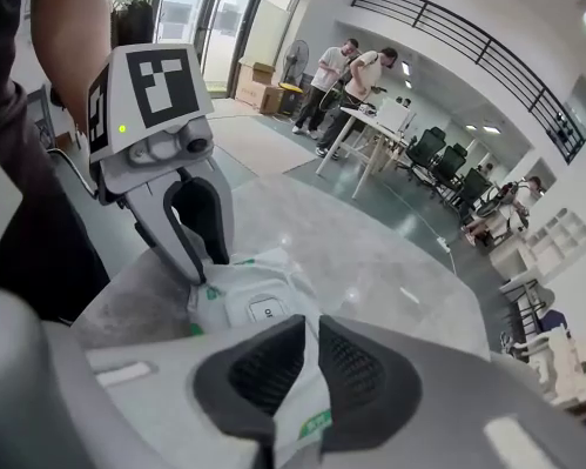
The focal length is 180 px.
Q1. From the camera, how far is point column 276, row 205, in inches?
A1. 12.5in.

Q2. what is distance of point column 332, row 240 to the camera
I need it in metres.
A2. 0.305m.

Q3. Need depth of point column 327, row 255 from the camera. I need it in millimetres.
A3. 282mm.

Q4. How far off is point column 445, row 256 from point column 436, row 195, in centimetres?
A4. 233.4cm.

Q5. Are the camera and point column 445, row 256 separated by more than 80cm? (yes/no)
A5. Yes.

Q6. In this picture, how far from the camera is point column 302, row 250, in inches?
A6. 10.8in.

